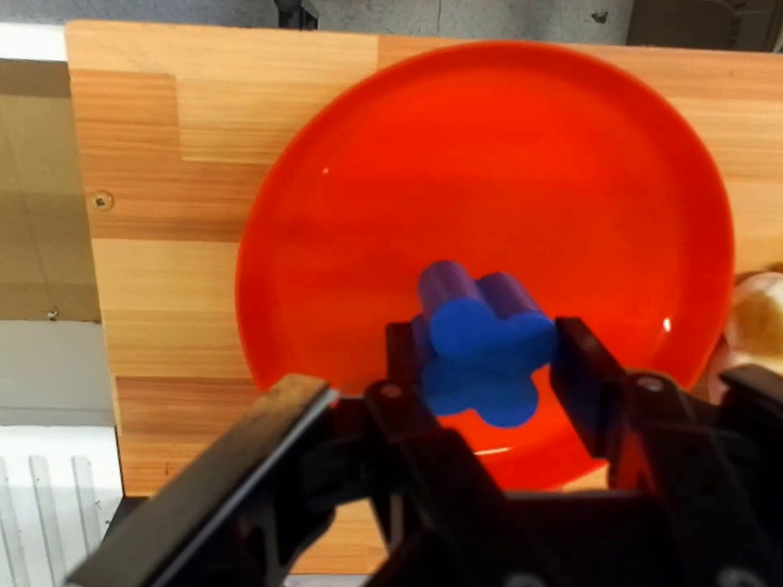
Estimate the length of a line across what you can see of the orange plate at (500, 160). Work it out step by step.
Real size: about 18.2 cm
Edge pixels: (248, 221), (728, 211)
Size in pixels = sqrt((728 - 248)^2 + (221 - 211)^2) = 480 px
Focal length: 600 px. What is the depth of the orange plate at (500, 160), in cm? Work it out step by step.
Depth = focal length * real size / size in pixels = 600 * 18.2 / 480 = 22.8 cm
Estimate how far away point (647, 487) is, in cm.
9.7
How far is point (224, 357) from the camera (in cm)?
25.7
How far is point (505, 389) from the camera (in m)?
0.17
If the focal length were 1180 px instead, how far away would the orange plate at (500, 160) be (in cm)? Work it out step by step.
Depth = focal length * real size / size in pixels = 1180 * 18.2 / 480 = 44.7 cm
